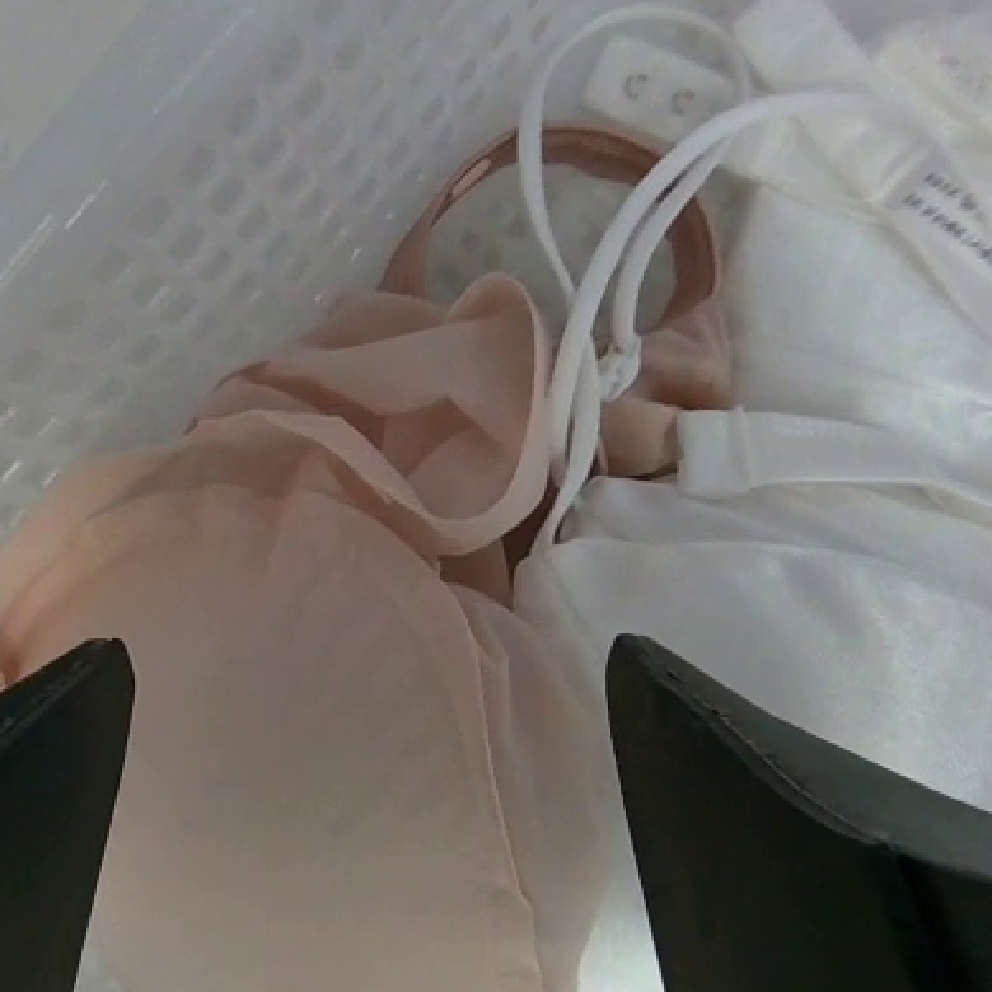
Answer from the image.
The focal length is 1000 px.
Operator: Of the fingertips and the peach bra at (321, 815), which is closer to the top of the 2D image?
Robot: the fingertips
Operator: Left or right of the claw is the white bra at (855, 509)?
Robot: right
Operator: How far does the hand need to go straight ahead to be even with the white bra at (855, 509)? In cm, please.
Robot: 5 cm
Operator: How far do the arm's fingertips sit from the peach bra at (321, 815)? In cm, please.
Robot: 4 cm
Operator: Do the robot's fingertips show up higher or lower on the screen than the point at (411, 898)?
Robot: higher
